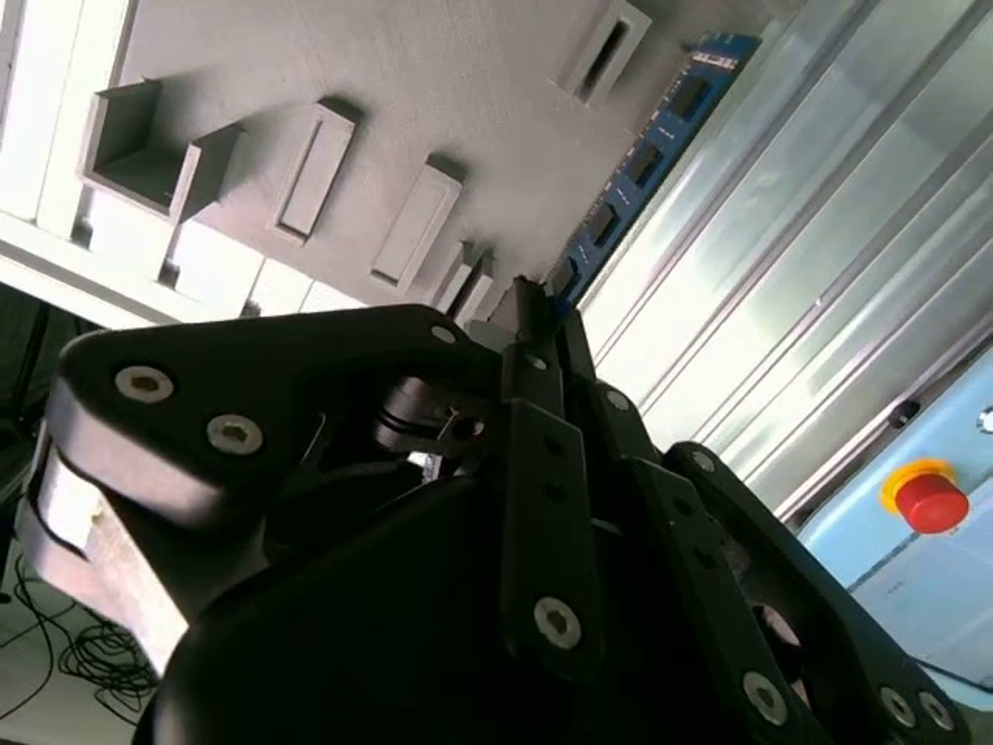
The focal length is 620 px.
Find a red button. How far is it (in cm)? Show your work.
Position in the image: (933, 505)
Endpoints: (909, 481), (954, 526)
Apparent span = sqrt((954 - 909)**2 + (526 - 481)**2) = 64 px
Physical span ~ 2.9 cm
Distance from the camera = focal length * physical span / apparent span = 620 * 2.9 / 64 = 28.1 cm
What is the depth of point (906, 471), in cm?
30.5
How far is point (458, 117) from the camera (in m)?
0.244
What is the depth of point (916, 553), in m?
0.339
